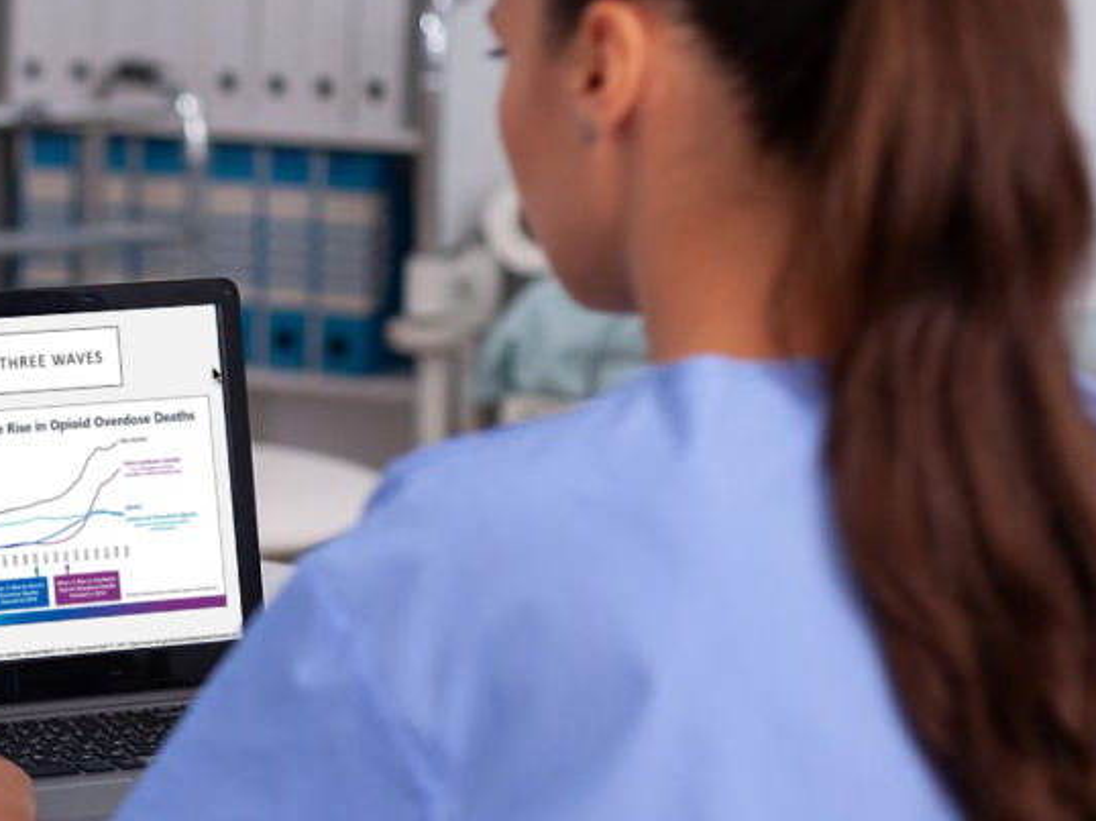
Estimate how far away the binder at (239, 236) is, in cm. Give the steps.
Endpoints: (245, 142), (251, 360)
Physical span ≈ 35.1 cm
Apparent span = √((251 - 245)² + (360 - 142)²) = 218 px
Focal length ≈ 2620 px
Depth = focal length · physical span / apparent span = 2620 · 35.1 / 218 = 421.8 cm
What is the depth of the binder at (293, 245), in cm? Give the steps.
Endpoints: (299, 149), (287, 368)
Physical span ≈ 35.2 cm
Apparent span = √((299 - 287)² + (368 - 149)²) = 219 px
Depth = focal length · physical span / apparent span = 2620 · 35.2 / 219 = 421.1 cm
